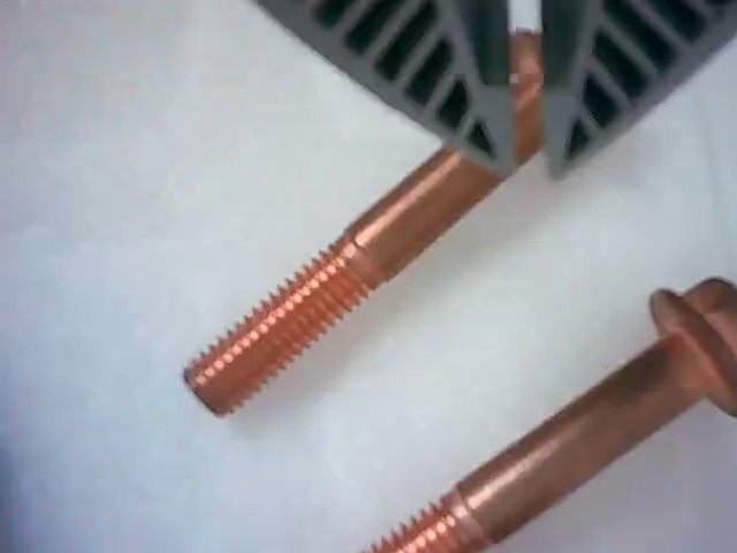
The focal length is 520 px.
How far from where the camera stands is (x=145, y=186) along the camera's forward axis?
160 mm

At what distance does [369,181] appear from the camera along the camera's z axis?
0.16m

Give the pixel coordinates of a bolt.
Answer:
[346,266]

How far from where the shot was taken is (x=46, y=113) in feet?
0.50
